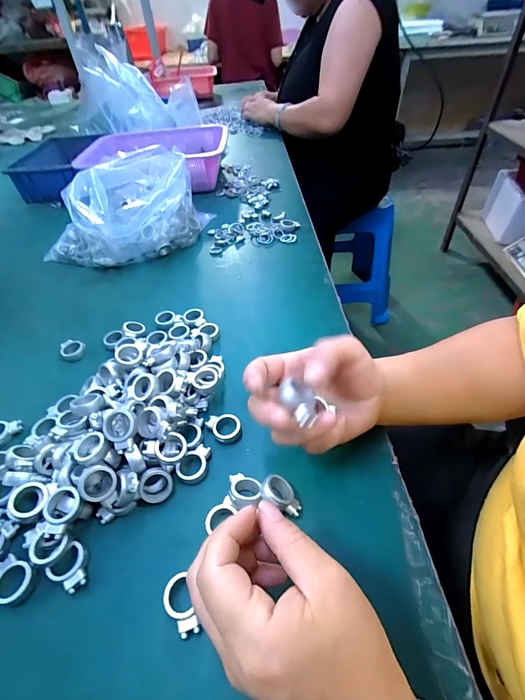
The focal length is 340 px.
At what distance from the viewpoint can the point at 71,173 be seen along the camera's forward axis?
70.7 cm

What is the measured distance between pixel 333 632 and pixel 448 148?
2.768m

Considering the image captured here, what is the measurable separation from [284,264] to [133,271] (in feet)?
0.779

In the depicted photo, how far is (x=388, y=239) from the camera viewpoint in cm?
123.3

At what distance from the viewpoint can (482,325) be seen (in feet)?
1.086

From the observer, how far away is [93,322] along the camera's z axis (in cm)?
45.7

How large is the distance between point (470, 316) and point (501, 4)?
1.376 meters

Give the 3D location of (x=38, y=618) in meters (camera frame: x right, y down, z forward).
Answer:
(-0.150, 0.179, 0.224)

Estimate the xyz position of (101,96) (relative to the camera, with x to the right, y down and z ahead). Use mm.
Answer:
(-379, -597, 791)

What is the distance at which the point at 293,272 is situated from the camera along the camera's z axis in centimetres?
50.1

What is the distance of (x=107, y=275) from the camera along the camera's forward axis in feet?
1.716

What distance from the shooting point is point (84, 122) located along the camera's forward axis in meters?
0.894

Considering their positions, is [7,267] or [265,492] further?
[7,267]

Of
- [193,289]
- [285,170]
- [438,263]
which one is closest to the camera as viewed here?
[193,289]

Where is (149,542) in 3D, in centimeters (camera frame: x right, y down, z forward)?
(-8.6, 14.6, 25.5)

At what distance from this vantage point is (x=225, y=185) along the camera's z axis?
2.419 feet

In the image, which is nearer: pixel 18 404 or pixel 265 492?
pixel 265 492

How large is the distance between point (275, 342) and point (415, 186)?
223.9cm

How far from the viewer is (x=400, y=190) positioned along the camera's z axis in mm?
2144

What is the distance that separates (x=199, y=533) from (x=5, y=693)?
0.133 metres

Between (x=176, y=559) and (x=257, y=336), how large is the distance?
0.253 metres

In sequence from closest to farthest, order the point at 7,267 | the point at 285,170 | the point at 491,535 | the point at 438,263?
the point at 491,535 → the point at 7,267 → the point at 285,170 → the point at 438,263

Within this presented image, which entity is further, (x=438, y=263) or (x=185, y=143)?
(x=438, y=263)
